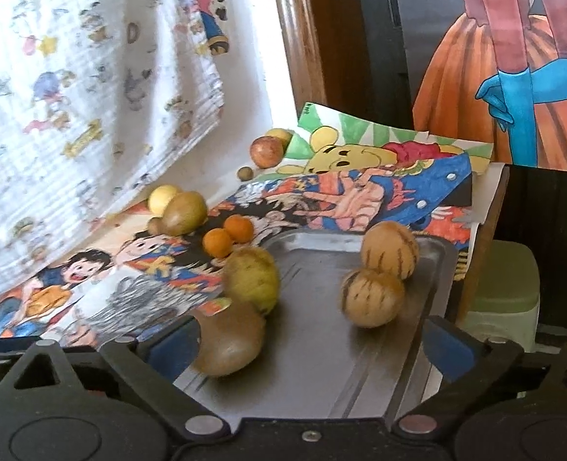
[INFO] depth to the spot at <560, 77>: 0.544m
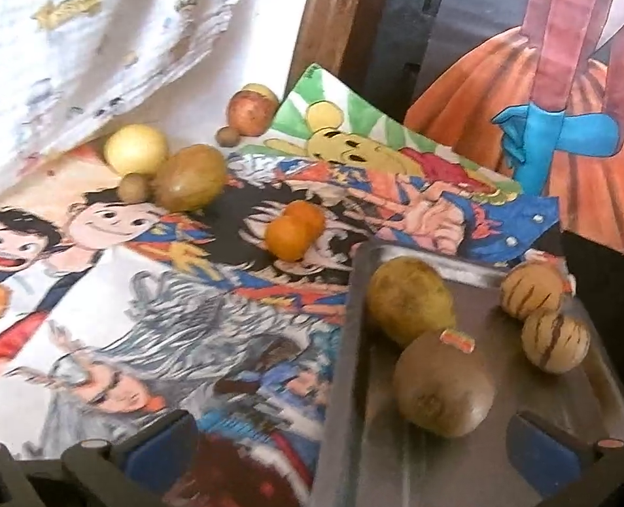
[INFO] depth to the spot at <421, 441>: 0.237m
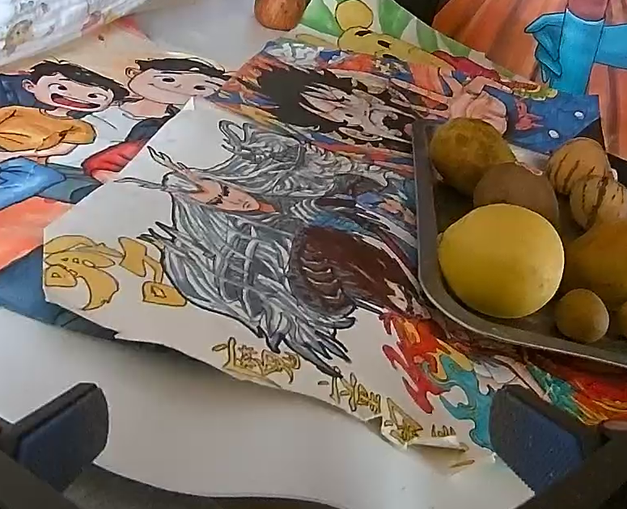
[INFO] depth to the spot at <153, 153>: 0.338m
